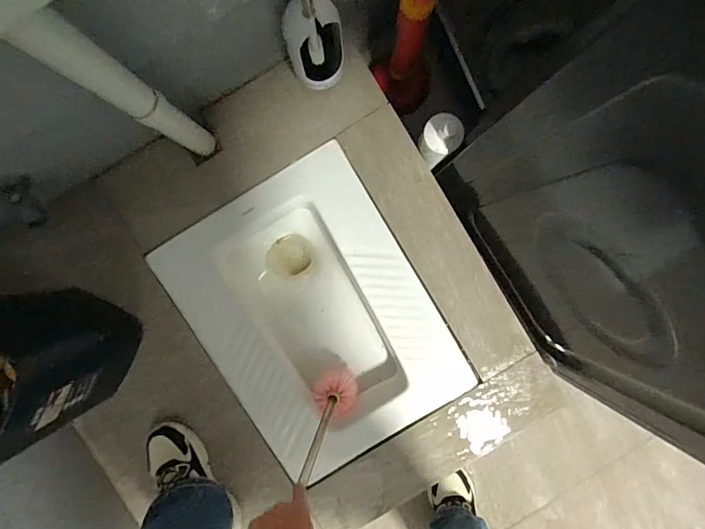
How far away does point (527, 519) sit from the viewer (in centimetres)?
108.7

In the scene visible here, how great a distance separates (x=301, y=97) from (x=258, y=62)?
0.334 ft

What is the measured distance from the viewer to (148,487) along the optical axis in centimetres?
89.3

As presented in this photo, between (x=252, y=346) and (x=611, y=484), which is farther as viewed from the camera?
(x=611, y=484)

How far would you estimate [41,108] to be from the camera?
2.305 feet

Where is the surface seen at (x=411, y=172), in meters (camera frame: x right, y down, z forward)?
(0.122, -0.189, 0.883)

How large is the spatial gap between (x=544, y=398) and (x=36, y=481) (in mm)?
961

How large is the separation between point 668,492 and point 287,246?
114.9 centimetres

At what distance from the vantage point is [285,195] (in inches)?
35.23

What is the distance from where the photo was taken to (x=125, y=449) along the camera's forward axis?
88.3 cm

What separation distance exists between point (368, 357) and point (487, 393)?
267 millimetres

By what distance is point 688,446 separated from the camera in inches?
23.54

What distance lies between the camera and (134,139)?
2.707ft

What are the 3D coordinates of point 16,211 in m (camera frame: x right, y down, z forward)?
(-0.584, -0.092, 0.744)

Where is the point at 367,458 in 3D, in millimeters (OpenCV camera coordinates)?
(32, 409, 904)

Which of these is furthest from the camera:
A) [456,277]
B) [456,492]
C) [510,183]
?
[456,492]

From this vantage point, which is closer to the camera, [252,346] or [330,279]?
[252,346]

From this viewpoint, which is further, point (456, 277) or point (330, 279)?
point (330, 279)

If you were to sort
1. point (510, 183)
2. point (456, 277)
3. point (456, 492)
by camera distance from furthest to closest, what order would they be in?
point (456, 492) → point (456, 277) → point (510, 183)

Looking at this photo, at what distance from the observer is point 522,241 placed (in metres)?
0.822

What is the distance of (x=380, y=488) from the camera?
89.6 centimetres

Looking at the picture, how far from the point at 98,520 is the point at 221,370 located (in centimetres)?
35.0

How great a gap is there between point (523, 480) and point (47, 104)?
1.297 meters
